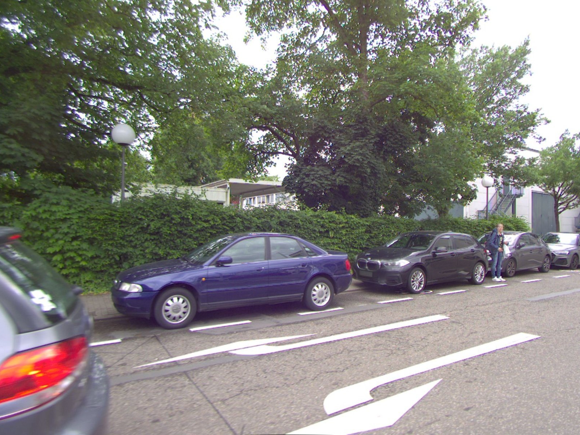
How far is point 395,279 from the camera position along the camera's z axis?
851cm

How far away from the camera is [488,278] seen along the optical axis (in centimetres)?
1068

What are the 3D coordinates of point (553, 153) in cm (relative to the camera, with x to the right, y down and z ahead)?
(1889, -440, 2557)

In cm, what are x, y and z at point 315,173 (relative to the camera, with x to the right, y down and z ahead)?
(88, -143, 1220)

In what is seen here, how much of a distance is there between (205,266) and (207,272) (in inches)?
4.2

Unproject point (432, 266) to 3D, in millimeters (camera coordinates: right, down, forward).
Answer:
(3553, 1164, 8877)

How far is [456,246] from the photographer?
9.60 m

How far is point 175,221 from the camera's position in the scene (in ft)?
29.2

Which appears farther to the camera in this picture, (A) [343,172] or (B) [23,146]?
(A) [343,172]

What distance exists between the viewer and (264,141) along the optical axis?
1796 centimetres

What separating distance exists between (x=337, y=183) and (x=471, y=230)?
6574 mm

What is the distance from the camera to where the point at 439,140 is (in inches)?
526

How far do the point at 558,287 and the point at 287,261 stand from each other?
734cm

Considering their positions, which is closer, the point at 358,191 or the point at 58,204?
the point at 58,204

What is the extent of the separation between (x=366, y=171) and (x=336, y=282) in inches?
231

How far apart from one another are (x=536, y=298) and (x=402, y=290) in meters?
2.73

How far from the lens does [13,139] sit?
26.6 feet

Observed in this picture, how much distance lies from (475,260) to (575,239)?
771cm

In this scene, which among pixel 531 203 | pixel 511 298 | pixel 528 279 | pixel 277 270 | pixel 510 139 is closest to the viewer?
pixel 277 270

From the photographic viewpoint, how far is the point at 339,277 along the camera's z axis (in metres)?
6.87

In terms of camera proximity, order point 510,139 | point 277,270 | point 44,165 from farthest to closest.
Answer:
point 510,139, point 44,165, point 277,270

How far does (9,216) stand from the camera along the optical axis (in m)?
7.22

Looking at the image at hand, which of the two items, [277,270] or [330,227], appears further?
[330,227]
